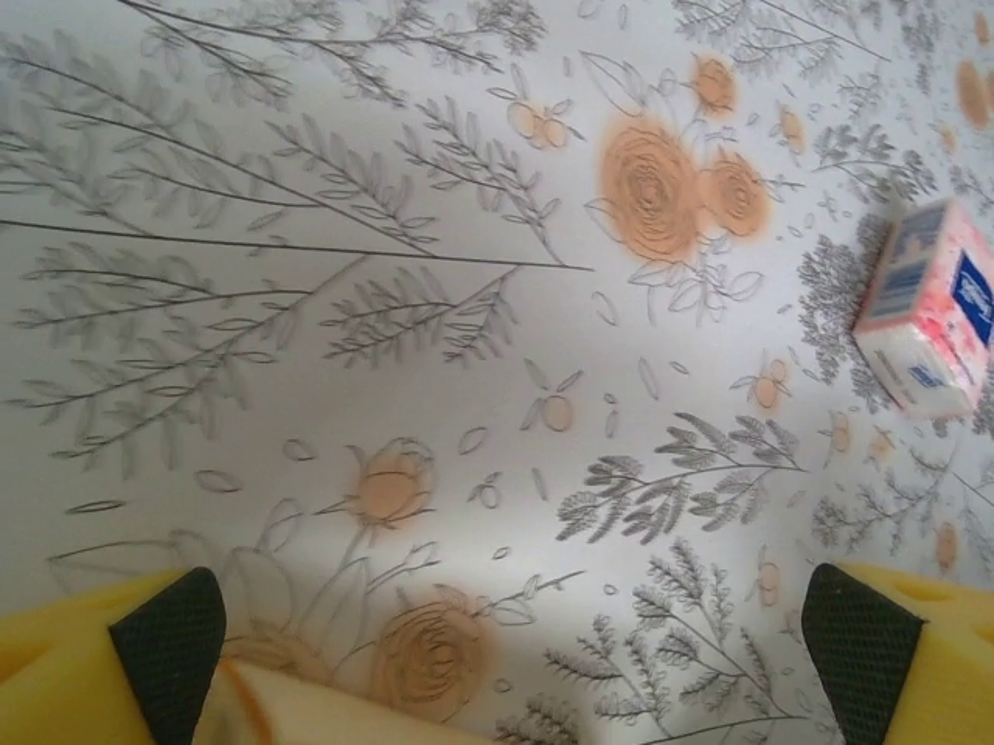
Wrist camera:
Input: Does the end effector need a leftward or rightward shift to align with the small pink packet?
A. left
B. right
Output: B
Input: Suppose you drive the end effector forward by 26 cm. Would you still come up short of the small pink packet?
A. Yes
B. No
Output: B
